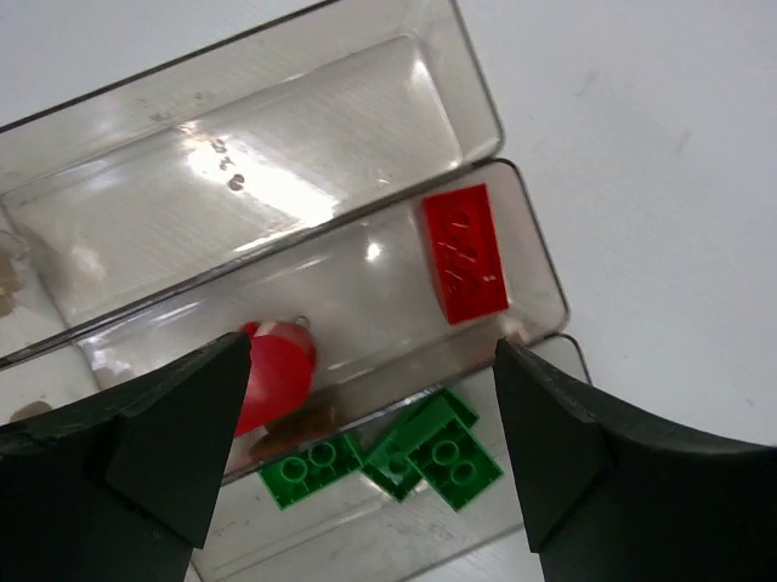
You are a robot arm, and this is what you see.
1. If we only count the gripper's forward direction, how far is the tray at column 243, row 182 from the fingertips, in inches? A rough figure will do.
4 in
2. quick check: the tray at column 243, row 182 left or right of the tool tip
left
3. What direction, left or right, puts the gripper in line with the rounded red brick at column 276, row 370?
left
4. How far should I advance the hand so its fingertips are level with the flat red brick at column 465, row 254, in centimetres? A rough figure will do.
8 cm
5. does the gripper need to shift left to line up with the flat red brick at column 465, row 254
nope
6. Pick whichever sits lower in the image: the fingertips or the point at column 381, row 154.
the fingertips
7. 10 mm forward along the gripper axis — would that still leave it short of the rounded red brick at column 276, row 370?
yep
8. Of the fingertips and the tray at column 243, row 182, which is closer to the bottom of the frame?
the fingertips
